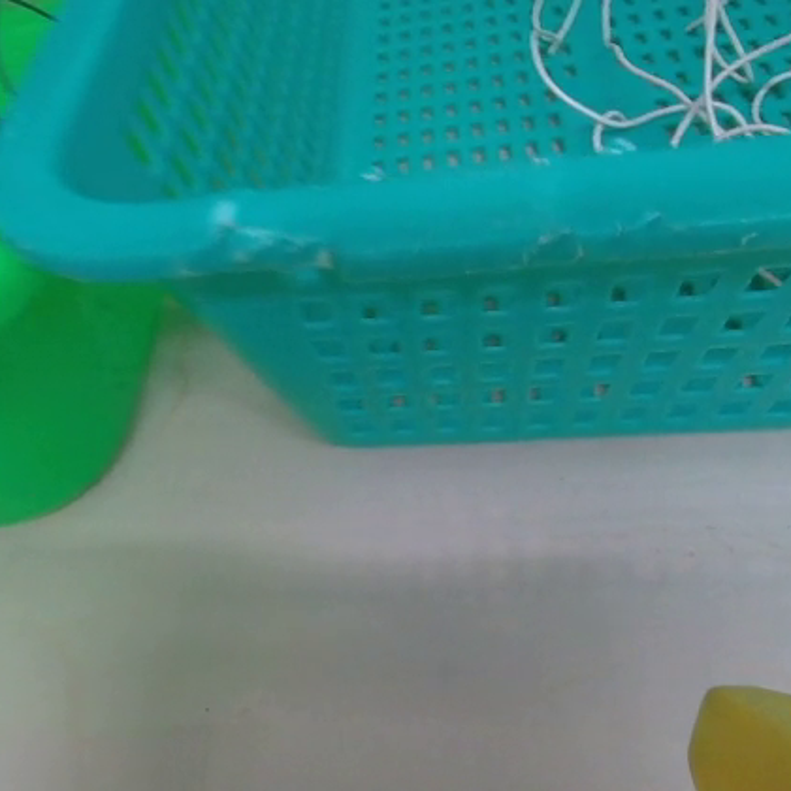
Operator: Distance the end effector must still advance to come level with the teal basket at 317,132?
(1) 0.215 m
(2) 0.460 m
Robot: (1)
Operator: In camera terms, does the TCP go up or down to point at the teal basket at 317,132?
(1) up
(2) down
Robot: (1)
